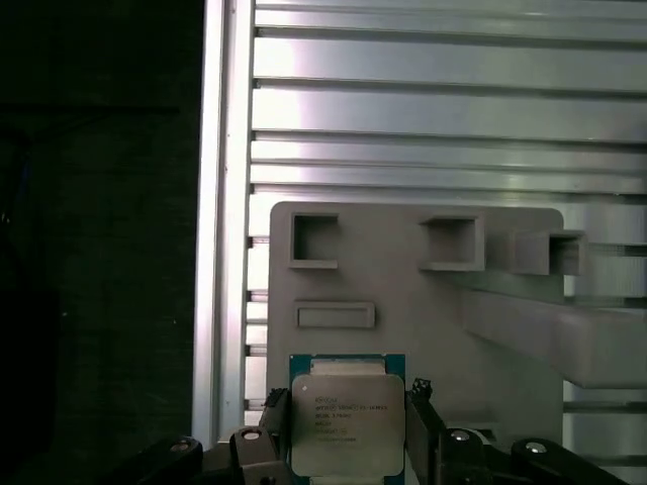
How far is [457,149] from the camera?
302mm

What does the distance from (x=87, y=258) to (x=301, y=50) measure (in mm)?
1055

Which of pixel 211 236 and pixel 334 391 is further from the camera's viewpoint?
pixel 211 236

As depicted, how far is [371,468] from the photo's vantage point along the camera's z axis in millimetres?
150

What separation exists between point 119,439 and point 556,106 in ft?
4.144

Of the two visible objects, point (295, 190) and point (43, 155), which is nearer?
point (295, 190)

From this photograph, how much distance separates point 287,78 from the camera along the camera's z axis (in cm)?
30.0

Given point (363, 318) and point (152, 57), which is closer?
point (363, 318)

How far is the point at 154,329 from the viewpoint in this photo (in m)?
1.110

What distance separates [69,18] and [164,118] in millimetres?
397

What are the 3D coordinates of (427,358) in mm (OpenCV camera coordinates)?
(76, 80, 290)

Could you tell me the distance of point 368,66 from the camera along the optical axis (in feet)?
0.989

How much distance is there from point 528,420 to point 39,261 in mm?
1257

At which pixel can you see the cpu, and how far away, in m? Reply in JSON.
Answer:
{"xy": [349, 414], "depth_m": 0.150}

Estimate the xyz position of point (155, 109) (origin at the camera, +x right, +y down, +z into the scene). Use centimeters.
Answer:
(-47.1, -39.0, 112.2)

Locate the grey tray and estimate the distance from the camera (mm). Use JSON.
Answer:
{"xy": [426, 303], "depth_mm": 291}

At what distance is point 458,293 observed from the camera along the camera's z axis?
0.955 feet

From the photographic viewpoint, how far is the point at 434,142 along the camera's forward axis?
0.992ft

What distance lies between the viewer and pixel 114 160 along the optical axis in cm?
112.7
